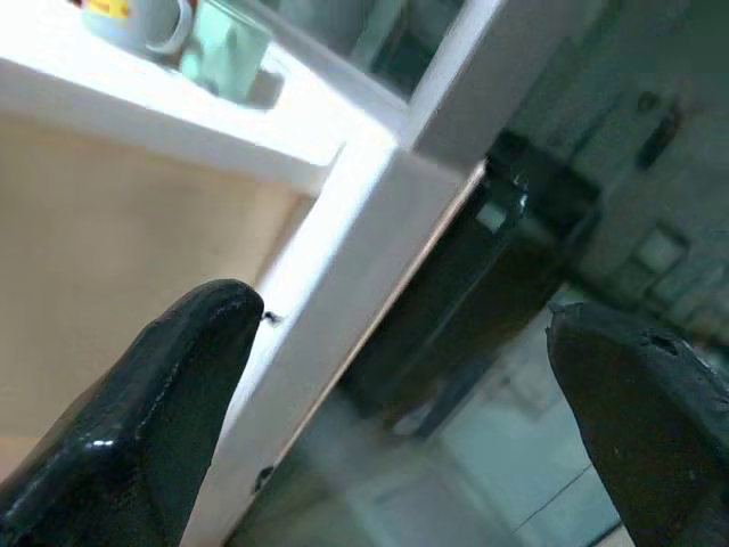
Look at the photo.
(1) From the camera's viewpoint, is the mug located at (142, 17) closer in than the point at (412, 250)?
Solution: yes
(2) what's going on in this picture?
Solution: a gripper with two dark fingers is in front of a white shelf or cabinet holding a couple of cups, with a blurry, dim room off to the right.
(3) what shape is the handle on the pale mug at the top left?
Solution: a curved loop
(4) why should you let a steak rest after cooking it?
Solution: resting helps the meat hold onto its juices when you slice it.
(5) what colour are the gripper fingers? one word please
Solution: black
